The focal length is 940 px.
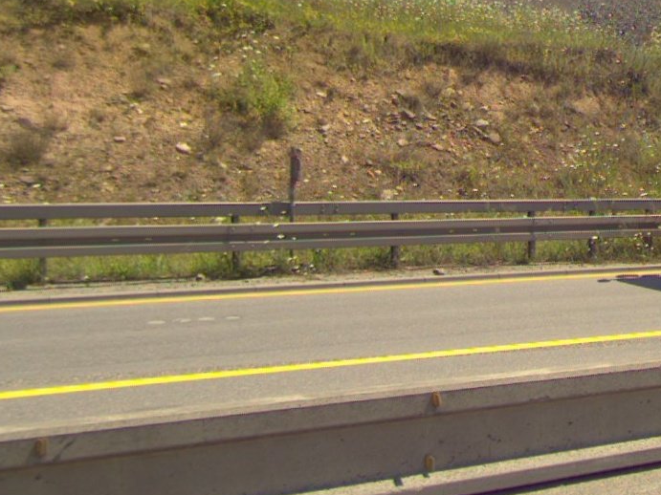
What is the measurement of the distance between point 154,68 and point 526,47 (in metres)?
7.67

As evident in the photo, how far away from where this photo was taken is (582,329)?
312 inches

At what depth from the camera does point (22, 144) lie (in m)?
15.7

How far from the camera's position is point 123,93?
17264 millimetres

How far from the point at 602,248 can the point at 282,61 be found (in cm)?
774

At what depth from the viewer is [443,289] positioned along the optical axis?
10390 mm

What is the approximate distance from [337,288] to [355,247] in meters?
1.83

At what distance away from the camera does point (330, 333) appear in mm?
8132

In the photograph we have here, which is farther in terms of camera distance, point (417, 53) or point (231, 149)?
point (417, 53)

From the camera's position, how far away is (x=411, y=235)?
39.8ft

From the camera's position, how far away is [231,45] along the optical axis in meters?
18.6

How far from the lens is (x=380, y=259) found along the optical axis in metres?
12.4

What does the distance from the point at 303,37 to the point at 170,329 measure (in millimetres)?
11485

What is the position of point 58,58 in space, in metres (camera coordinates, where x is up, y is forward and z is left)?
(3.16, 17.64, 4.51)

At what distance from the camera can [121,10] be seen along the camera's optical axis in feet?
61.2

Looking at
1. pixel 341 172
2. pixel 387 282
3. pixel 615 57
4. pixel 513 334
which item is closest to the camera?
pixel 513 334

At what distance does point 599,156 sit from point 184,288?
1043 centimetres

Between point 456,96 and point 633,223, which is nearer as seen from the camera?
point 633,223

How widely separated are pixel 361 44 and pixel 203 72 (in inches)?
125

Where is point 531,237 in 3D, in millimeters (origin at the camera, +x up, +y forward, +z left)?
(117, 13001, -2774)

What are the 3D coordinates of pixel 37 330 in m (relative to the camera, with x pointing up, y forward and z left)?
(-0.62, 8.54, 2.28)

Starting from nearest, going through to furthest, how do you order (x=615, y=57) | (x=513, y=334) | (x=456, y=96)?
(x=513, y=334)
(x=456, y=96)
(x=615, y=57)
